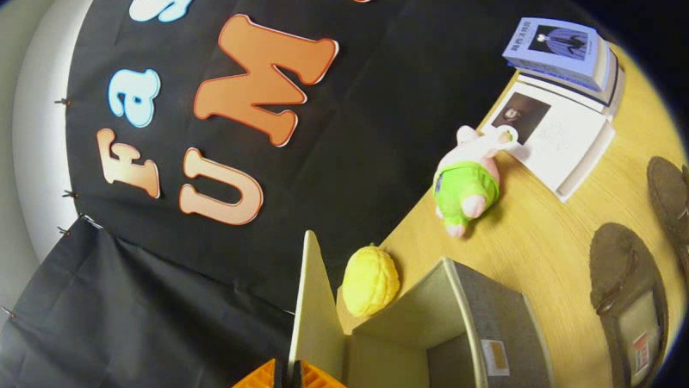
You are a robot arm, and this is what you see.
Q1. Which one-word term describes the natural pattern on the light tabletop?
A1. Woodgrain

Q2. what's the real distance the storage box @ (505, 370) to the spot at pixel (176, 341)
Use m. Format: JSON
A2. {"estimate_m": 1.14}

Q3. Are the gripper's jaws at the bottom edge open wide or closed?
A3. Closed, or nearly so

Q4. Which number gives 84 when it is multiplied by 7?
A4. Twelve

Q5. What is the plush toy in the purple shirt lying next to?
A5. Its shirt is green, not purple; it's beside the books

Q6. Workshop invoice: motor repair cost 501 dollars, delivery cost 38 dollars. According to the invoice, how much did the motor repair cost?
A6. The motor repair cost 501 dollars.

